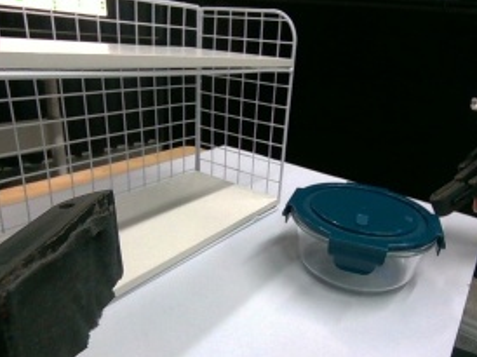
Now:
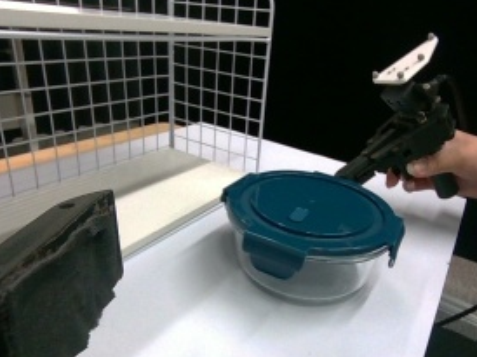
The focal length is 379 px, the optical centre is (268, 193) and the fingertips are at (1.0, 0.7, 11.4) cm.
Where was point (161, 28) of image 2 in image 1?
[189, 64]
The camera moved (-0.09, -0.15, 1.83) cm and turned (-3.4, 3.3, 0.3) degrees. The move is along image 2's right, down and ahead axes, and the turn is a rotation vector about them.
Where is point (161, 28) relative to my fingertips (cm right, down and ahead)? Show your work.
Match in image 1: (189, 64)
Lens distortion: small
Without the rotation = (189, 64) rotated by (3.4, -3.3, -0.3) degrees = (163, 37)
Parallax in y = 37 − 28 = 9 px, too small to triangulate
Depth by eye ≈ 29.3 cm
Right of the camera = (x − centre x) × depth ÷ focal length = (161 − 268) × 29.3 ÷ 379 = -8.3 cm
Down from the camera = (y − centre y) × depth ÷ focal length = (28 − 193) × 29.3 ÷ 379 = -12.8 cm
From the fingertips = (right, down, depth) − fingertips = (-8.3, -12.8, 29.3) − (1.0, 0.7, 11.4) = (-9.3, -13.5, 17.9) cm
Between the fingers? no
